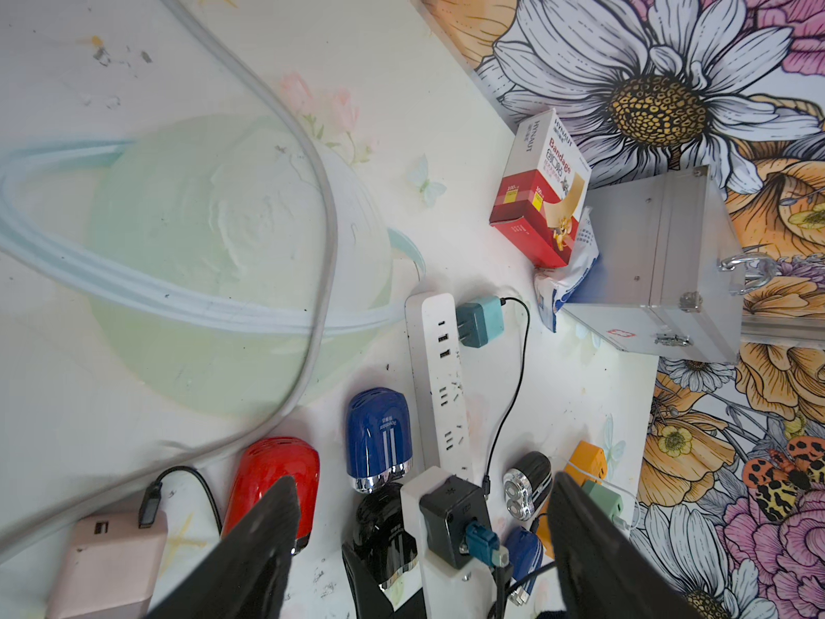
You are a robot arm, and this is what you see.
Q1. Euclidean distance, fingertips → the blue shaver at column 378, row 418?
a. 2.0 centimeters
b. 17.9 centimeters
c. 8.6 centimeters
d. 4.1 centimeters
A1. b.

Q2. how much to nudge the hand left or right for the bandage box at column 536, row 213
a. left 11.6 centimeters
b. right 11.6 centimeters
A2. b.

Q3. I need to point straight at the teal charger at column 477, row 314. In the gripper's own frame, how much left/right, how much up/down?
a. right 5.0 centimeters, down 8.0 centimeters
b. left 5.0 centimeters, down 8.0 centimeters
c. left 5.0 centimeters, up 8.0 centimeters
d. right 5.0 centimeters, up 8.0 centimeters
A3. a.

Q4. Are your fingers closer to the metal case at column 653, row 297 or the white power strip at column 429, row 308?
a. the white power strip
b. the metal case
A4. a.

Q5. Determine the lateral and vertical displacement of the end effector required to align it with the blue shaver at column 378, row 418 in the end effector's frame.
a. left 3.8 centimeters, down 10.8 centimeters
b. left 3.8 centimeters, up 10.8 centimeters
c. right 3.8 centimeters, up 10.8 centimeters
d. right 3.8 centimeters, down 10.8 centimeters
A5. a.

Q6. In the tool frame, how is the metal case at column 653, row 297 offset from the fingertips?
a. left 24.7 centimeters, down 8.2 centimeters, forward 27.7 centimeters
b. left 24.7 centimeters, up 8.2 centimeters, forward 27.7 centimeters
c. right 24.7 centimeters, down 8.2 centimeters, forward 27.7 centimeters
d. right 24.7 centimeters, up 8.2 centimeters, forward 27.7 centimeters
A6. c.

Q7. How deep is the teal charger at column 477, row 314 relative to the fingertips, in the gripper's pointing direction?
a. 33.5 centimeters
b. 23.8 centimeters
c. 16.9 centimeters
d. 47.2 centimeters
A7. b.

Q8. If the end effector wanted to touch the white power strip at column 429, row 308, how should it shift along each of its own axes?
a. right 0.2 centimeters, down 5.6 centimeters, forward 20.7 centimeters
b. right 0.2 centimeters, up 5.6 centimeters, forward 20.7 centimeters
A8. a.

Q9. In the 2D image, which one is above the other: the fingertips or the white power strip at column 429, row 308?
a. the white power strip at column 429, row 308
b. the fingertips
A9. a.

